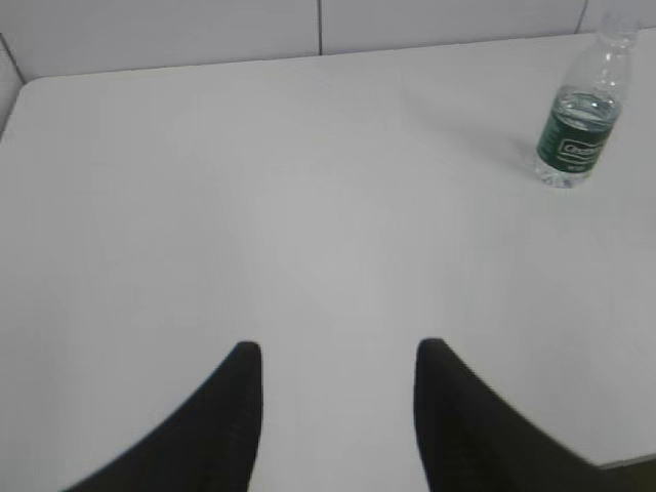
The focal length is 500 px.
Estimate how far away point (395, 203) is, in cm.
51.9
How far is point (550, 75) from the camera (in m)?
0.689
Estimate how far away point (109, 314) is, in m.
0.427
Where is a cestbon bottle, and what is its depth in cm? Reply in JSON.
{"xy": [581, 123], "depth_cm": 48.4}
